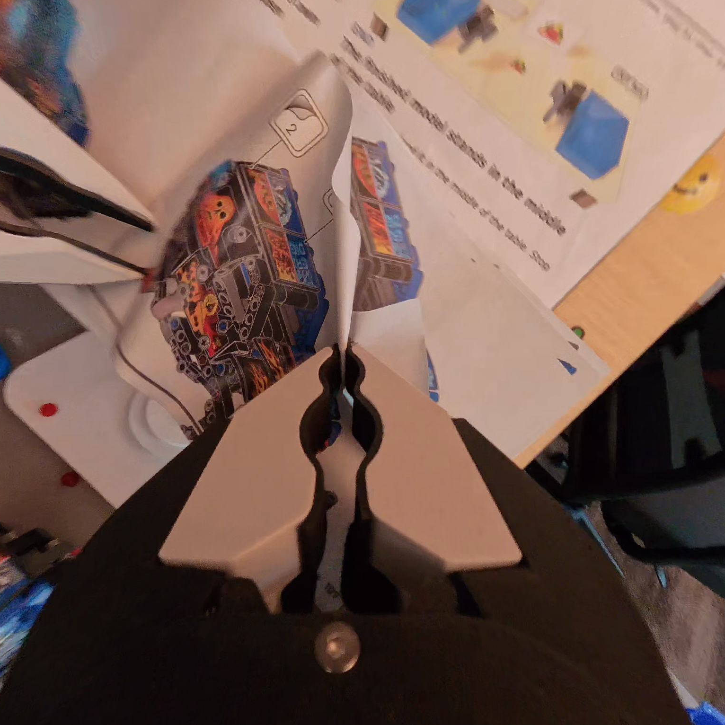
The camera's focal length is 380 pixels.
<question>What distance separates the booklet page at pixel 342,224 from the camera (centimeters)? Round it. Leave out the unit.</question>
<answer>12</answer>
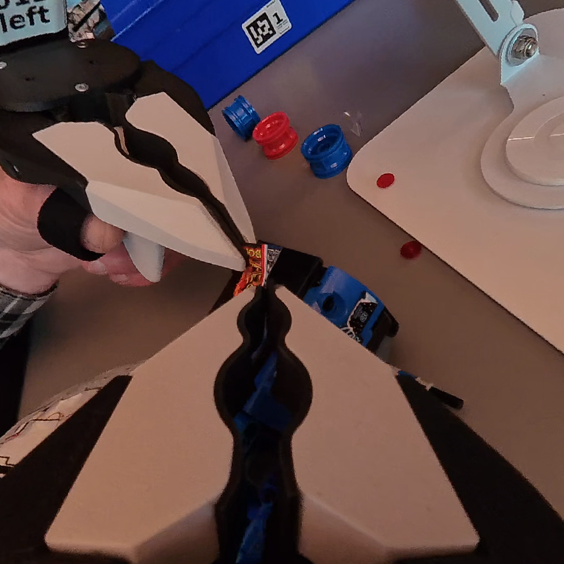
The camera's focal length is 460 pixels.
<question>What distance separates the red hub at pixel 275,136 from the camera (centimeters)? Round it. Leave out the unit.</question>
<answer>36</answer>
